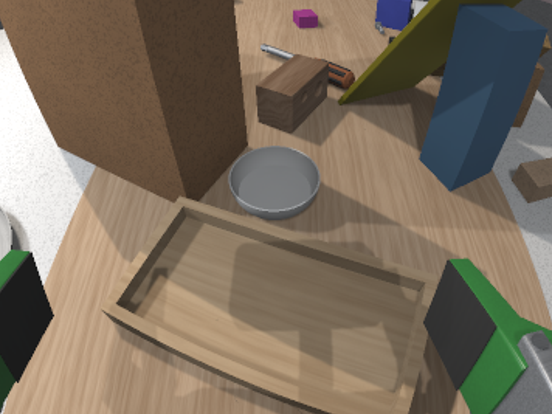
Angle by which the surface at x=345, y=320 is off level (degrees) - 0°
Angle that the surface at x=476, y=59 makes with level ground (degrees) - 90°
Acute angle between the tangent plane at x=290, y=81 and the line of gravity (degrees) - 90°
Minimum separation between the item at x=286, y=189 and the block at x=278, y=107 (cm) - 3.5 cm
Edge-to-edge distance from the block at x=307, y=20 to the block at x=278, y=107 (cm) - 14.4 cm
